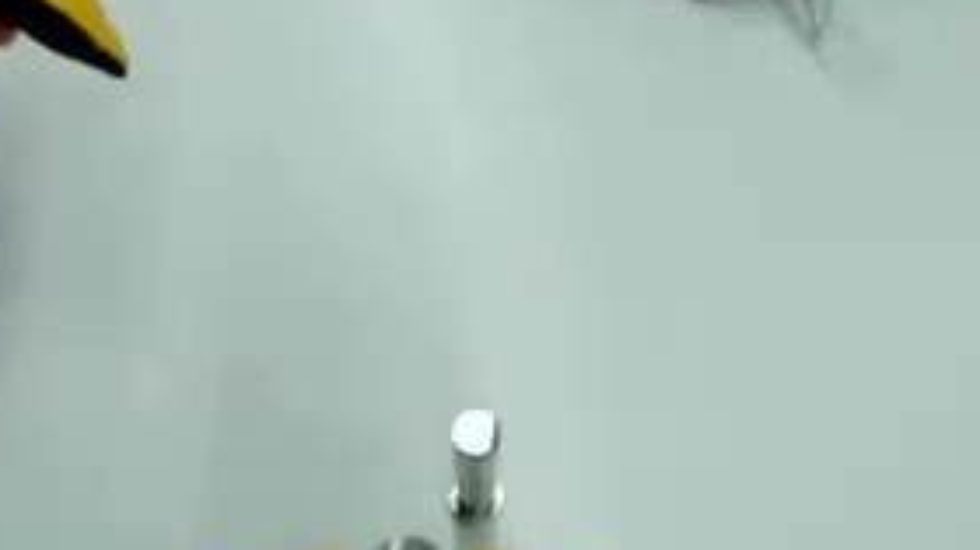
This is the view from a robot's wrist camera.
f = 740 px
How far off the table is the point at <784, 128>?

0 millimeters.

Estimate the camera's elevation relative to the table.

223 millimeters.

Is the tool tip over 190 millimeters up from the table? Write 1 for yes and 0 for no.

0.

